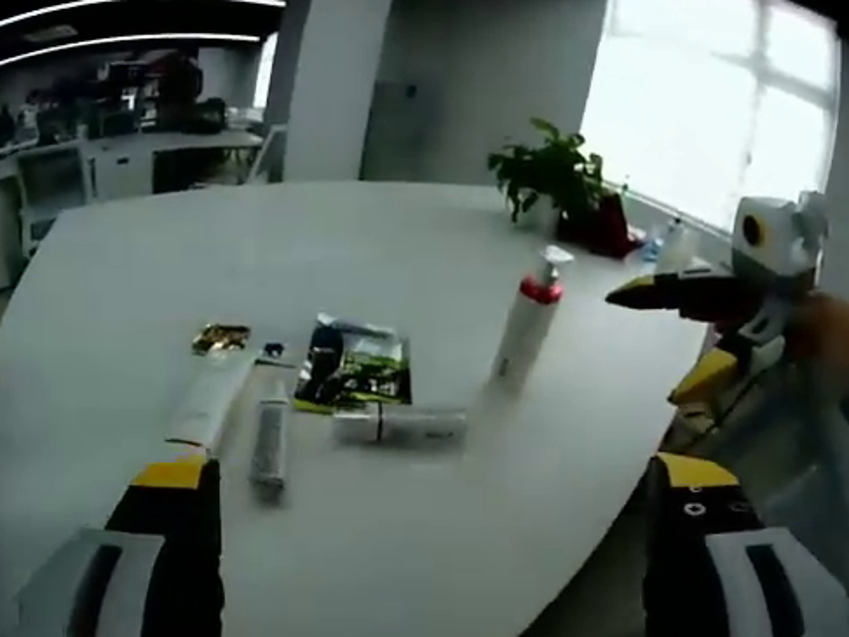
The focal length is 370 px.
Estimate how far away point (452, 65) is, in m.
2.94
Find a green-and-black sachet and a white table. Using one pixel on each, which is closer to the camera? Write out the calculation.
Green-and-black sachet: at (356, 365), depth: about 39.3 cm
White table: at (131, 260), depth: about 48.5 cm
Depths: 39.3 < 48.5
Closer: green-and-black sachet
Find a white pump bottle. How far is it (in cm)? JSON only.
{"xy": [529, 327], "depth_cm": 36.5}
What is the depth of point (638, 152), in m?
2.12
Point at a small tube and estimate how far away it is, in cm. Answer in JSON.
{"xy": [400, 426], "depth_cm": 30.4}
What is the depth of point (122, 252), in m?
0.50
